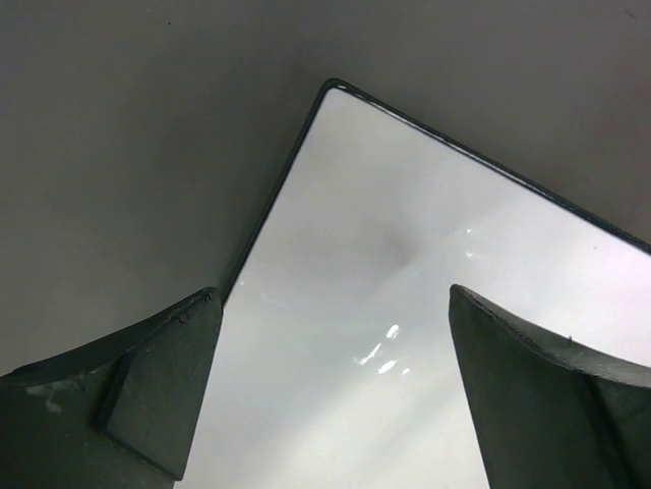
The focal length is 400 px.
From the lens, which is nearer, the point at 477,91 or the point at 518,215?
the point at 518,215

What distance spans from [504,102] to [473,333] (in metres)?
0.134

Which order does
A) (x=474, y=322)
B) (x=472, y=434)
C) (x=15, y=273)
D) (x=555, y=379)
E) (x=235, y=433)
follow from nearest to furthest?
(x=555, y=379)
(x=474, y=322)
(x=15, y=273)
(x=235, y=433)
(x=472, y=434)

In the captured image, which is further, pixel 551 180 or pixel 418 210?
pixel 551 180

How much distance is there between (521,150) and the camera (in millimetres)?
208

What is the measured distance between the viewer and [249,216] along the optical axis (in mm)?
179

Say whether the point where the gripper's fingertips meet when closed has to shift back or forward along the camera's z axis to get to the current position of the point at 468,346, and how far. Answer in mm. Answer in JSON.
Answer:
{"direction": "back", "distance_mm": 22}

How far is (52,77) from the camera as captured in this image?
15.0cm

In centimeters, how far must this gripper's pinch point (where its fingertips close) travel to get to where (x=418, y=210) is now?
5.4

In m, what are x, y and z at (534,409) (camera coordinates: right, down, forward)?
(0.044, 0.035, 0.085)

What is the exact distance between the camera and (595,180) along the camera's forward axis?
22.4 cm

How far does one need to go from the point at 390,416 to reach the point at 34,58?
0.215 m

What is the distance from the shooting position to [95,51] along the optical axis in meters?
0.152

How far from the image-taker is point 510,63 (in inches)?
7.75

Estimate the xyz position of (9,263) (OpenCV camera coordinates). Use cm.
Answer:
(-12.9, 0.7, 15.8)

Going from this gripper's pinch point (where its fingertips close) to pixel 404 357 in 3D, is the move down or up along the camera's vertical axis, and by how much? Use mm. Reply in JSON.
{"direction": "down", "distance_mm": 35}

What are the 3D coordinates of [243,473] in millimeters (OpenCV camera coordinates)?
(-41, 108, 186)

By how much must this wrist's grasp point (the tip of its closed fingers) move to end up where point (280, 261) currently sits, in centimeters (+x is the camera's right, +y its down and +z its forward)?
(-2.3, -1.2, 2.3)

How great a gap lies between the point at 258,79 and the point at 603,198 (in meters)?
0.203

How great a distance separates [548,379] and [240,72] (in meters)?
0.156

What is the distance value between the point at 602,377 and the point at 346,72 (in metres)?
0.154

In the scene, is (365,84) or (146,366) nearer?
(146,366)

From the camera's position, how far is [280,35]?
6.60 inches

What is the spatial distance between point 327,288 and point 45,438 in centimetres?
12.7

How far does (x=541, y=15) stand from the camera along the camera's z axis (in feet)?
0.644

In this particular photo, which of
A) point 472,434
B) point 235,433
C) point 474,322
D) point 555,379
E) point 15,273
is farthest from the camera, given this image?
point 472,434

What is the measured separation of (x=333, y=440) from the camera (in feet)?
0.636
